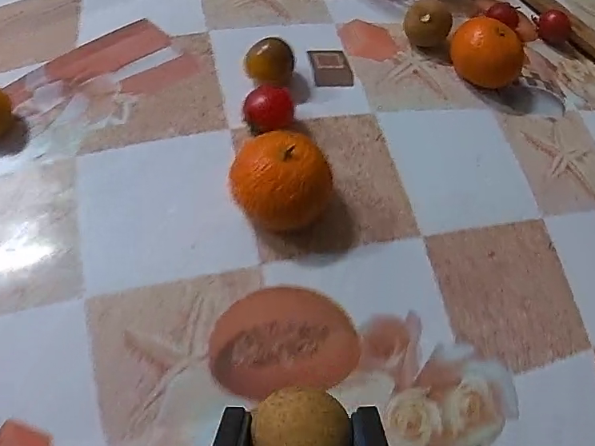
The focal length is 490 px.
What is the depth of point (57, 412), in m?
0.153
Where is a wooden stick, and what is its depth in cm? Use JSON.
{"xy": [587, 39], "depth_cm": 25.3}
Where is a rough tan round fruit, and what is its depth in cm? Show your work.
Location: (298, 425)
Opposite edges: (252, 440), (350, 440)
Apparent size = 350 - 252 = 98 px
Actual size ≈ 2.3 cm
Depth = focal length * actual size / apparent size = 490 * 2.3 / 98 = 11.5 cm
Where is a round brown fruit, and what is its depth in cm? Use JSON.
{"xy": [427, 21], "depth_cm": 21.6}
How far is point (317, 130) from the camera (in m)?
0.206
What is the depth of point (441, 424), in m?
0.171
